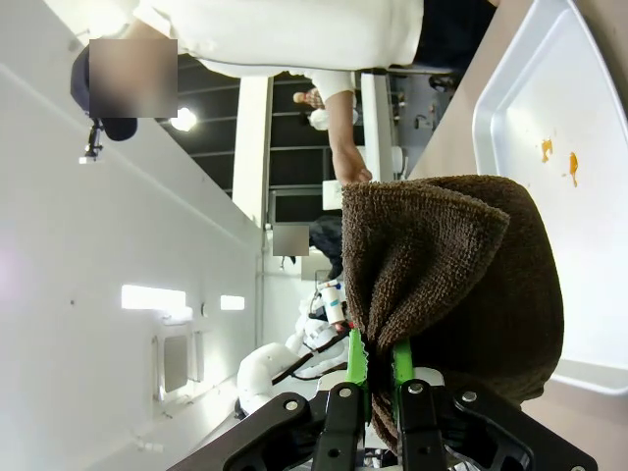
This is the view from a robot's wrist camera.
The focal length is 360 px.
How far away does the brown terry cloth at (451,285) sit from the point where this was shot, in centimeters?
11.4 centimeters
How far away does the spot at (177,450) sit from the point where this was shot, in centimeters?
277.5 centimeters
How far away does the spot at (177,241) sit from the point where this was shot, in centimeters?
327.3 centimeters
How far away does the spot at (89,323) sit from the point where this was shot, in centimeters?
194.9 centimeters
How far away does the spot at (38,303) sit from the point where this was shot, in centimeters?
152.5 centimeters
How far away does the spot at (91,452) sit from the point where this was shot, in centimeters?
169.8 centimeters
